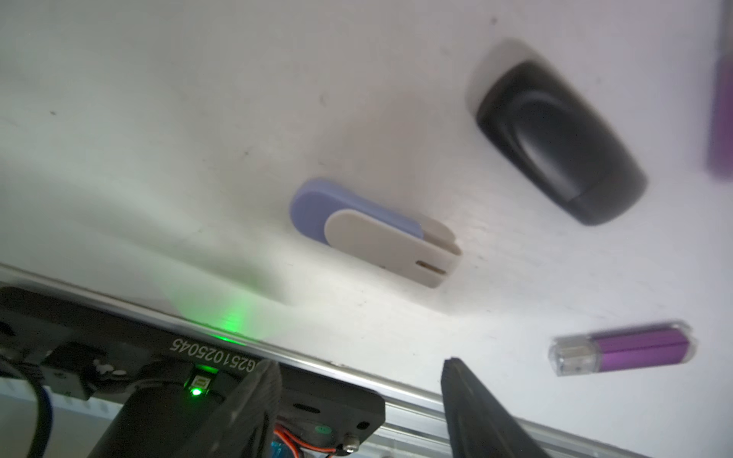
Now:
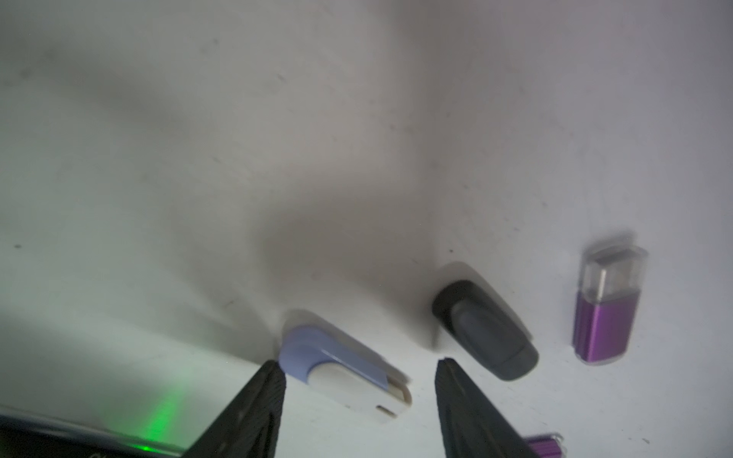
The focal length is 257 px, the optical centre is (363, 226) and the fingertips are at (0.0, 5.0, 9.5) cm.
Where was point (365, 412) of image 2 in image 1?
[407, 274]
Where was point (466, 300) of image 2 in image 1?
[523, 96]
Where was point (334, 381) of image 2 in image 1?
[356, 233]
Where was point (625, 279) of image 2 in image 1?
out of view
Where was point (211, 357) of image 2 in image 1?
[243, 228]
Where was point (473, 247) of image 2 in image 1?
[528, 10]
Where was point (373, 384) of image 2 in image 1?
[404, 232]
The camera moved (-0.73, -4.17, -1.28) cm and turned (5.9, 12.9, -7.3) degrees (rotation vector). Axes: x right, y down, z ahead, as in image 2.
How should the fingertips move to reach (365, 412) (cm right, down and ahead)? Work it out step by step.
Match in image 1: (407, 274)
Lens distortion: small, but non-square pixels can throw off triangulation
Estimated depth ≈ 9.7 cm
Right of the camera ≈ 0.1 cm
Down from the camera ≈ 6.6 cm
From the fingertips = (right, down, depth) - fingertips = (0.1, 6.6, 9.7) - (0.0, 5.0, 9.5) = (0.1, 1.6, 0.2) cm
Between the fingers? maybe
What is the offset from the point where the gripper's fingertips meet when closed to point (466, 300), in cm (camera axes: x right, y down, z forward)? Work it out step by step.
Match in image 1: (523, 96)
Lens distortion: small
Corrected for the turn = (523, 96) rotated by (-5.9, -12.9, 7.3) degrees = (458, 154)
Shift in y = 154 - 300 = -146 px
Pixels from centre = 154 - 226 = -72 px
Depth = (focal length · move down - pixels from centre · move ahead) / shift = (257 · (-4.17) - (-72) · (-1.28)) / (-146) = (-1071.69 - 92.16) / (-146) = -1163.85 / (-146) = 8.0 cm
Right of the camera = (x - centre x) · depth / focal length = (466 - 363) · 8.0 / 257 = 3.2 cm
Down from the camera = (y - centre y) · depth / focal length = (300 - 226) · 8.0 / 257 = 2.3 cm
From the fingertips = (right, down, depth) - fingertips = (3.2, 2.3, 8.0) - (0.0, 5.0, 9.5) = (3.2, -2.7, -1.5) cm
Between the fingers? no
